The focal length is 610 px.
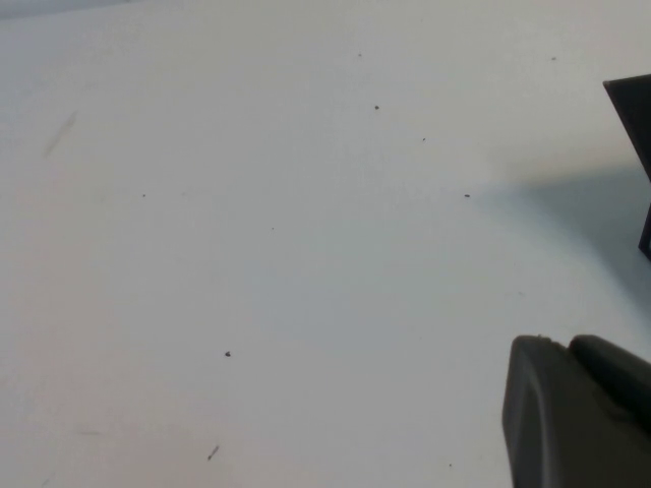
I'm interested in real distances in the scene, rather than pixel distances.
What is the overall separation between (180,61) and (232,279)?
0.242 meters

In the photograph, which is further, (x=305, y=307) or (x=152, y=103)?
(x=152, y=103)

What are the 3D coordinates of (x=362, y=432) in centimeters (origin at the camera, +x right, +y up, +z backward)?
(1.6, -7.1, -24.3)

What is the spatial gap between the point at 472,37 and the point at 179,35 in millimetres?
239

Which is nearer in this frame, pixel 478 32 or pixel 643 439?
pixel 643 439

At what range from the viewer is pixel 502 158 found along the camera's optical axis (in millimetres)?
351

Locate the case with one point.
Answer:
(636, 107)

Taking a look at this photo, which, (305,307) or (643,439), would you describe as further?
(305,307)

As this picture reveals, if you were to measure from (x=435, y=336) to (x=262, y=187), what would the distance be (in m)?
0.148

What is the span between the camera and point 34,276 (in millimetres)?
334

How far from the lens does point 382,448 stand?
237mm

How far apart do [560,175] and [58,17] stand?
482 mm

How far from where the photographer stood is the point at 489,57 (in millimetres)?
429

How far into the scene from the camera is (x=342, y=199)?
34.7 centimetres

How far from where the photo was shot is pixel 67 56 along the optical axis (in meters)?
0.513

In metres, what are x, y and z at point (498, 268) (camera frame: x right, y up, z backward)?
(0.084, -0.008, -0.293)

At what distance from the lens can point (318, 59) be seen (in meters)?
0.460

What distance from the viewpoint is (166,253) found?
0.333 metres
